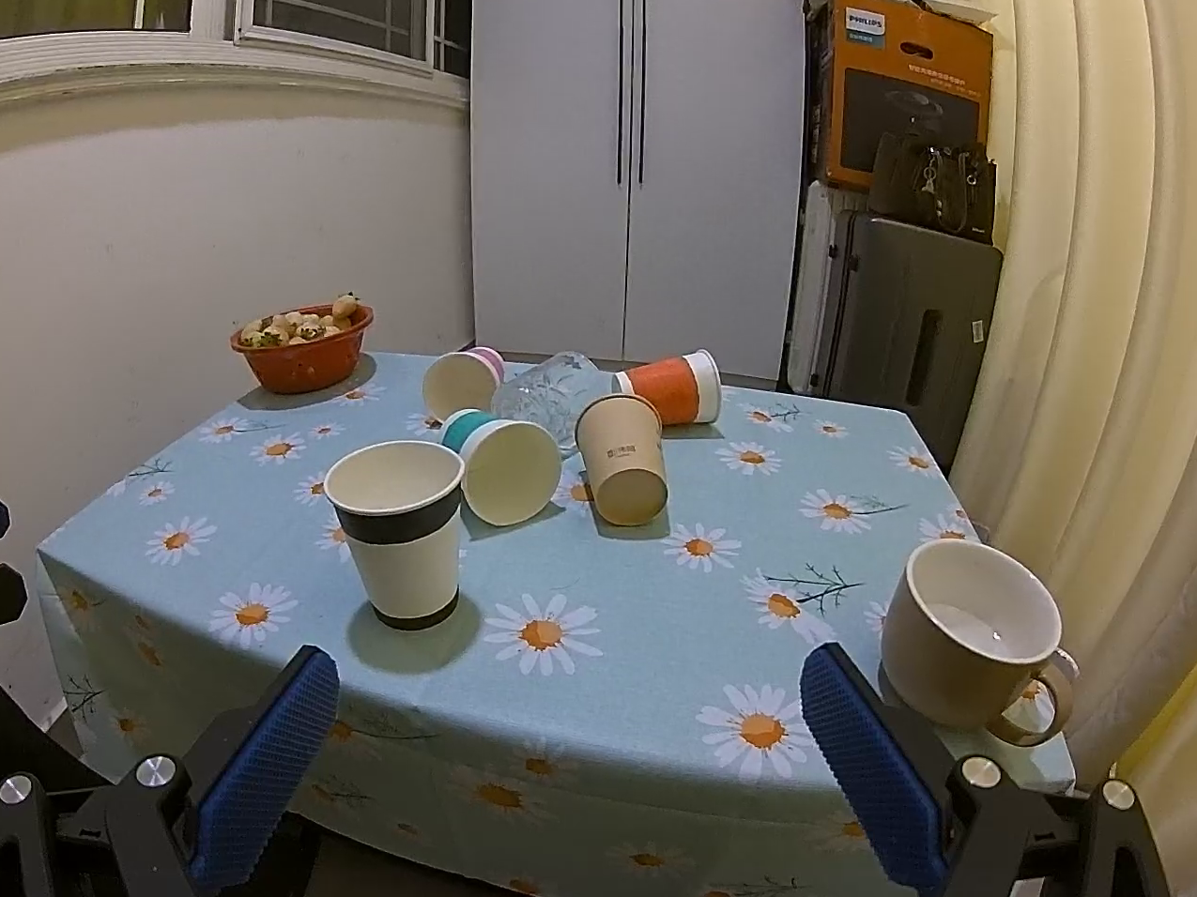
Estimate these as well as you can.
- On a centred gripper, which side is a bumper pad against the beige mug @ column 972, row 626 least needed, right or left?
[A] left
[B] right
- [A] left
- To move the black-banded paper cup @ column 382, row 474 onto the spot of the beige mug by the shortest path, which way does it go in the image, left or right?
[A] left
[B] right
- [B] right
- If you ran a tape measure from the lens to each object, which of the orange-sleeved cup @ column 684, row 388 or the beige mug would give the larger reading?
[A] the beige mug
[B] the orange-sleeved cup
- [B] the orange-sleeved cup
- With x growing to the right, is centre_x minus the black-banded paper cup @ column 382, row 474's x less than zero?
[A] no
[B] yes
- [A] no
- Cropping slivers off the image's lower edge, which object is lost sooner, the beige mug or the black-banded paper cup @ column 382, row 474?
[A] the black-banded paper cup
[B] the beige mug
- [B] the beige mug
